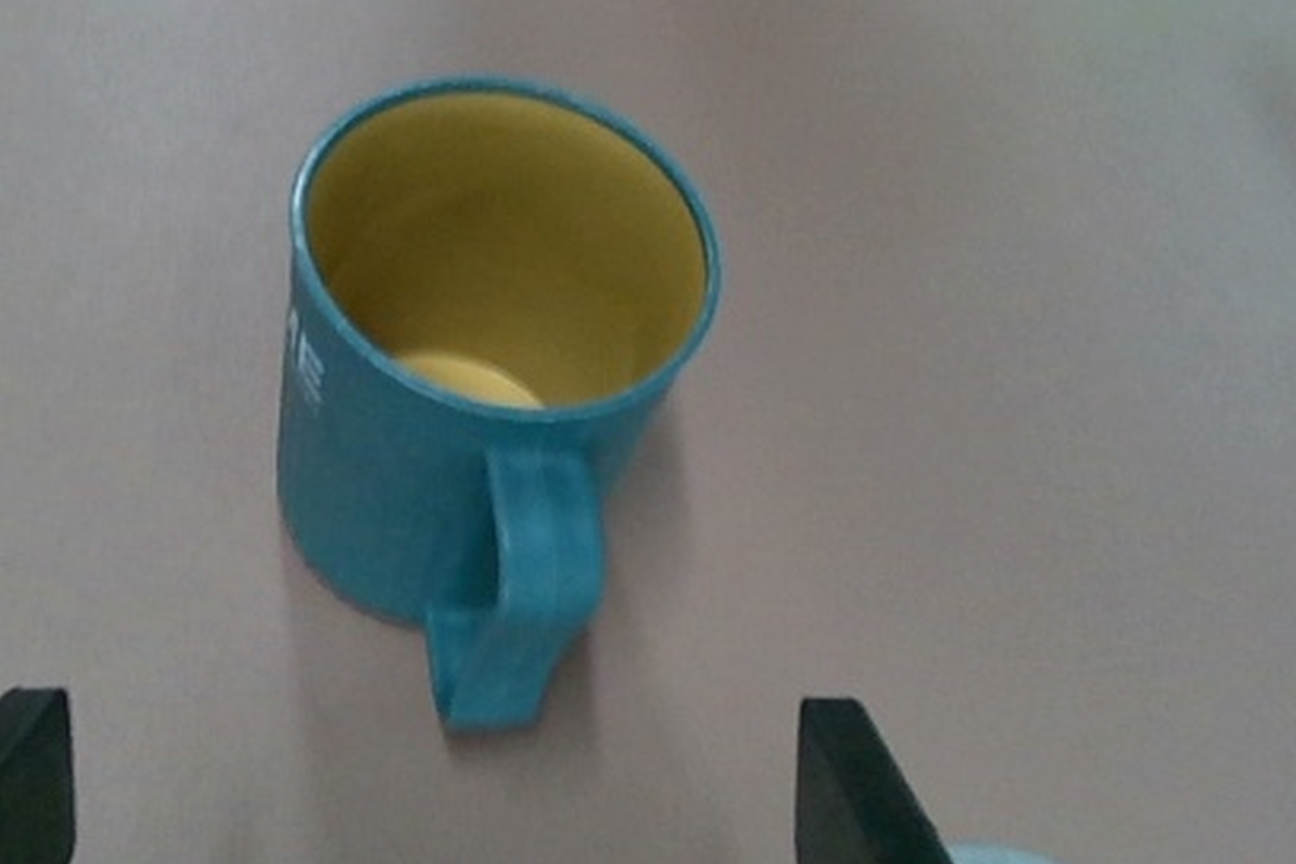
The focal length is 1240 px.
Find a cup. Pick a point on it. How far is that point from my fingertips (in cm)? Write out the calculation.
Where the fingertips would meet: at (440, 720), depth ≈ 16.4 cm
Cup: at (503, 258), depth ≈ 28.5 cm
Ahead = object depth - fingertip depth = 28.5 - 16.4 = 12.1 cm
Right of the fingertips ≈ 0.7 cm
Down from the fingertips ≈ -6.1 cm
Total distance = √(ahead² + right² + down²) = √(12.1² + 0.7² + (-6.1)²) = 13.6 cm
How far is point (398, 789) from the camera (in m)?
0.248
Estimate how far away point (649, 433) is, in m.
0.319
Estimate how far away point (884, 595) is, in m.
0.302
